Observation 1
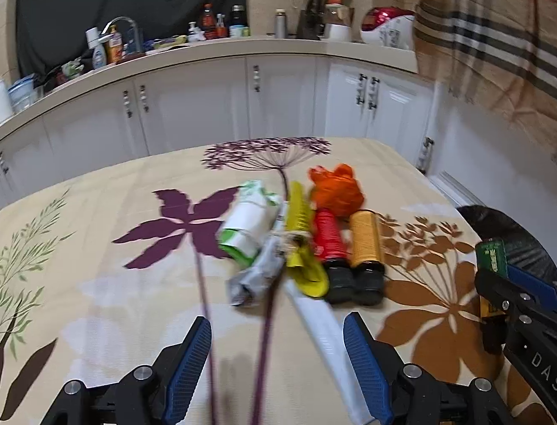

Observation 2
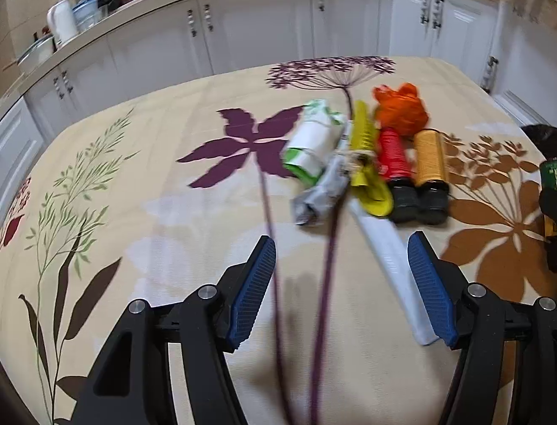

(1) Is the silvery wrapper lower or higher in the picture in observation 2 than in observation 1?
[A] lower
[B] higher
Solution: B
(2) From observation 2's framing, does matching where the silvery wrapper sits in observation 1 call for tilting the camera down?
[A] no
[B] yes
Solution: A
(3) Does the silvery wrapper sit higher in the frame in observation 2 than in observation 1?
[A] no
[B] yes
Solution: B
